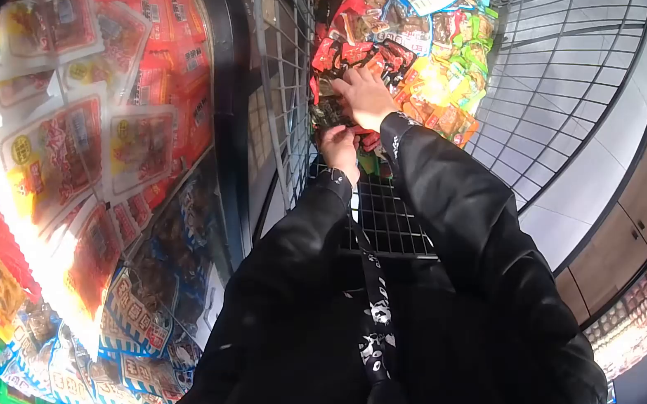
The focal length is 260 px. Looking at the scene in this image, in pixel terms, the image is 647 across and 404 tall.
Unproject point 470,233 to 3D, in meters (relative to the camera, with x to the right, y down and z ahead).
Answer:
(0.164, 0.033, 0.250)

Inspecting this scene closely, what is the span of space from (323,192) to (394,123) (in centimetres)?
14.5

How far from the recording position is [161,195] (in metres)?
0.20

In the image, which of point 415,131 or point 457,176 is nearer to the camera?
point 457,176

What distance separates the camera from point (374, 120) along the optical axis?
37.2 cm

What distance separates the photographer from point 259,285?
0.901 ft

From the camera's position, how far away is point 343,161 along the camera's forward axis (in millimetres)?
407

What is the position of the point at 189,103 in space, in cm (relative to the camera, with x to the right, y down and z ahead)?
(-13.4, -10.0, 21.6)

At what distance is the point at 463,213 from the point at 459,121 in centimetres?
31.0

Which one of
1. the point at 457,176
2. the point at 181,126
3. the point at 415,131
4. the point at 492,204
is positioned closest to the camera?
the point at 181,126

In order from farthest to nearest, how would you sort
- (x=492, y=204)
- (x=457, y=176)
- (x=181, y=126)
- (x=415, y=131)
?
(x=415, y=131), (x=457, y=176), (x=492, y=204), (x=181, y=126)

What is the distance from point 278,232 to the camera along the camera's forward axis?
0.33m

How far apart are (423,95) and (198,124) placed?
1.326 ft

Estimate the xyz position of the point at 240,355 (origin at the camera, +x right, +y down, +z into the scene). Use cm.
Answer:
(-7.2, 13.0, 18.1)

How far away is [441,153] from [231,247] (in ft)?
1.19

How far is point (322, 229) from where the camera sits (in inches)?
13.20

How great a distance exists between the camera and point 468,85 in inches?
16.18

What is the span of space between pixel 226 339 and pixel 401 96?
0.49 m

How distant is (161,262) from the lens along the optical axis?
8.46 inches

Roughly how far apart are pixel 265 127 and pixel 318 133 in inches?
4.69

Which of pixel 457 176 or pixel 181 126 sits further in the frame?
pixel 457 176

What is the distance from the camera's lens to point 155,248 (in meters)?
0.21

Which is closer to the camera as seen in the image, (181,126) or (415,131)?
(181,126)
